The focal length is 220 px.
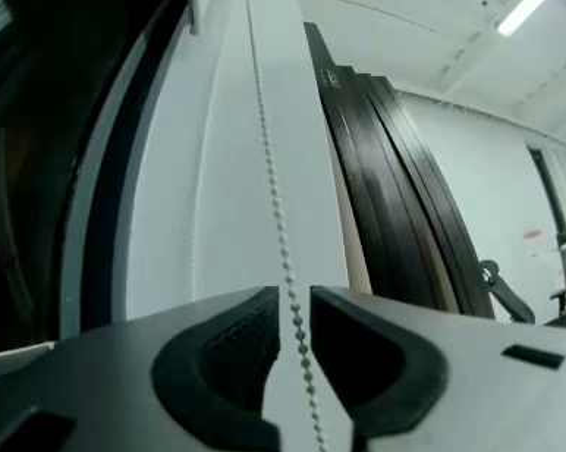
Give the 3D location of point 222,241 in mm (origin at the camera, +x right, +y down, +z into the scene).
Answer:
(-67, 18, 244)

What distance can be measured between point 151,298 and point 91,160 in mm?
155

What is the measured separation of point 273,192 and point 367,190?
18.7 cm

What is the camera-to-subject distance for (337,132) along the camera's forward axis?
37.8cm

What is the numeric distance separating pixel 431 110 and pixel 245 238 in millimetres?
2917

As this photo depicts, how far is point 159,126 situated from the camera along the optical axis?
0.256 metres

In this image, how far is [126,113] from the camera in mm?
217

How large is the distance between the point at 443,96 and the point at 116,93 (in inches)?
118.73

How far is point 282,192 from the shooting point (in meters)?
0.268

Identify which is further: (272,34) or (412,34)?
(412,34)

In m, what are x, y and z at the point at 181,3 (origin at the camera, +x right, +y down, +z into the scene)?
(-0.211, -0.420, 0.274)

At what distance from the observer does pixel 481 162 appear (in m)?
2.074

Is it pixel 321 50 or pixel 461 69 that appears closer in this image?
pixel 321 50

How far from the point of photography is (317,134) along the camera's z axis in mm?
296

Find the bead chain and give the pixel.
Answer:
(295,313)

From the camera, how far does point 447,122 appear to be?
2097mm

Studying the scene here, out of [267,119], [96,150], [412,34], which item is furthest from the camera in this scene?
[412,34]

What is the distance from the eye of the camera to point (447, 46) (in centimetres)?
140.7
